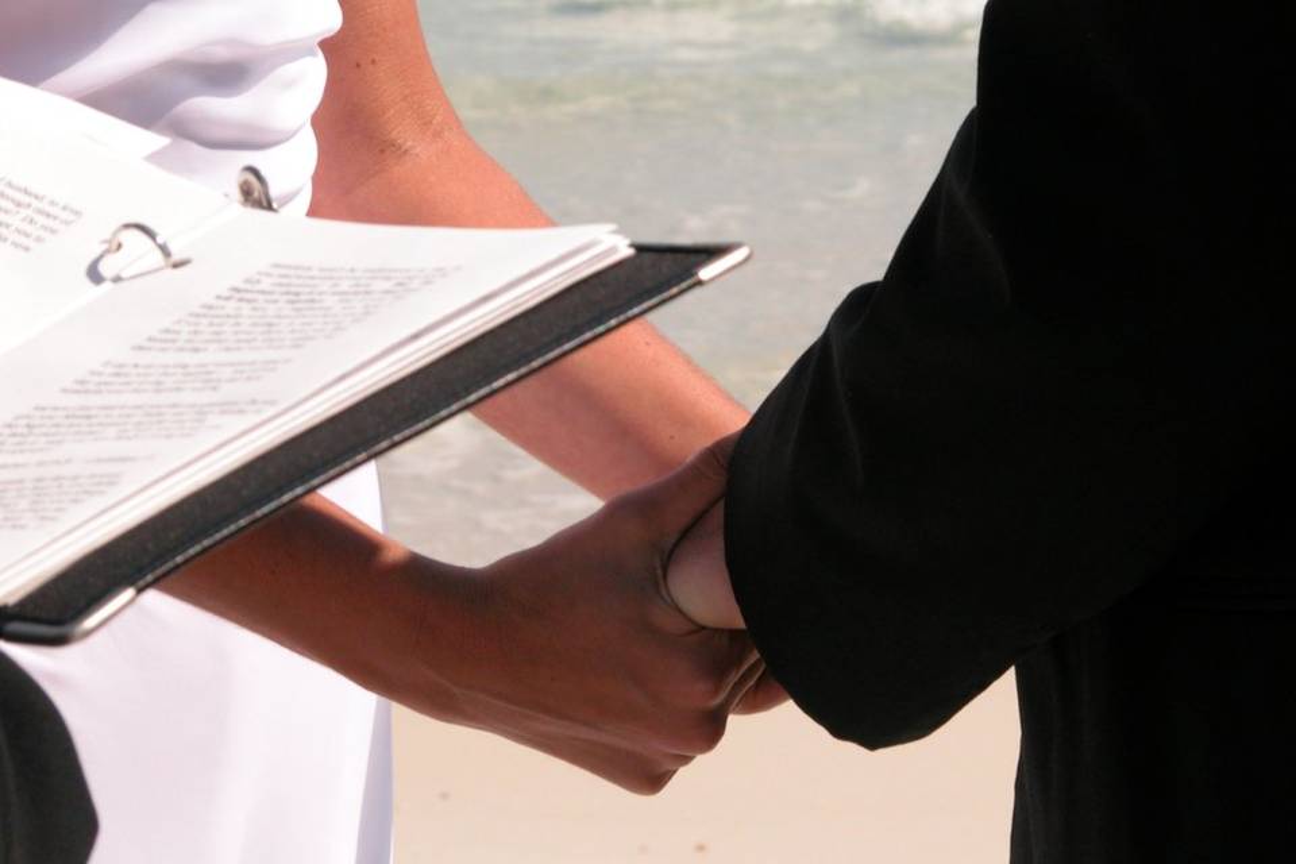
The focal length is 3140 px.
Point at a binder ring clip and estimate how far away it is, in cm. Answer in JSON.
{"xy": [118, 245], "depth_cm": 103.8}
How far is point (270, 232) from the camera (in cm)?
105.9
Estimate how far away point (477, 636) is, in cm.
118.7
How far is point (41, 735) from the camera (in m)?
1.172
